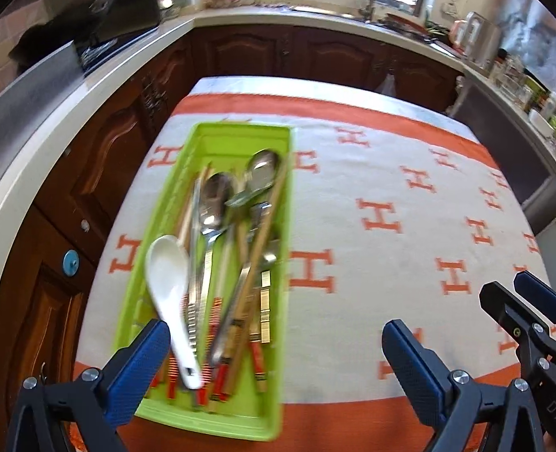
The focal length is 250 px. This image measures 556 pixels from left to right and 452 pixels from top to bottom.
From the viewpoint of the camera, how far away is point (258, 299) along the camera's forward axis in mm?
196

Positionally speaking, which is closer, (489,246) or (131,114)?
(489,246)

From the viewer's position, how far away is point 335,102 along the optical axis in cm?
42.2

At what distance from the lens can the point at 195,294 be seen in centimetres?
19.8

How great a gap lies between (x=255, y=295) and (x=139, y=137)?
19.27 inches

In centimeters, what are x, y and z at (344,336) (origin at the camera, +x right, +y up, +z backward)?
(5.7, -9.3, -19.4)

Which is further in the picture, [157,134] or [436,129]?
[157,134]

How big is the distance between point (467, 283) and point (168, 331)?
30.6cm

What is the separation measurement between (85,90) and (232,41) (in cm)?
66.1

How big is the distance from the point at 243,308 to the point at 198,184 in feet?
0.496

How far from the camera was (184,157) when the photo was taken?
24.7cm

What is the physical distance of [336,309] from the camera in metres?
0.208

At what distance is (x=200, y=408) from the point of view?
0.148m

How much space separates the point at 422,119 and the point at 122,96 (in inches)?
24.22

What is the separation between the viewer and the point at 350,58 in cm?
77.9

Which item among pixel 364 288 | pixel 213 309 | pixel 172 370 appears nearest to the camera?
pixel 172 370

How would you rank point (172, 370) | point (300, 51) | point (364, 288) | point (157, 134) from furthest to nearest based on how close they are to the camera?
point (300, 51)
point (157, 134)
point (364, 288)
point (172, 370)

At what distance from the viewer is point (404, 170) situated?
32.7 centimetres

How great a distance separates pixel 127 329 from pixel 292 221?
0.183 meters

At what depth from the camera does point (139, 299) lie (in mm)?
166

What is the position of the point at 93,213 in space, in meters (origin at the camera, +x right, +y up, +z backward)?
(-0.310, 0.029, -0.343)

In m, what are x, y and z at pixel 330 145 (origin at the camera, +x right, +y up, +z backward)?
(0.073, 0.115, -0.338)

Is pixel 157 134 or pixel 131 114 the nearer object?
pixel 131 114
